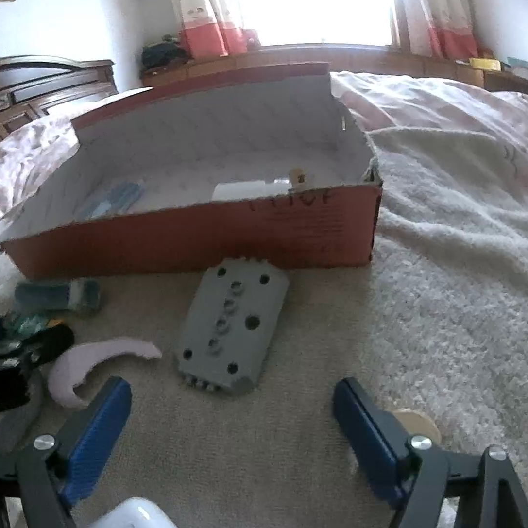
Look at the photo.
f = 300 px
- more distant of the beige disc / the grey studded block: the grey studded block
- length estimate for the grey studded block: 3 inches
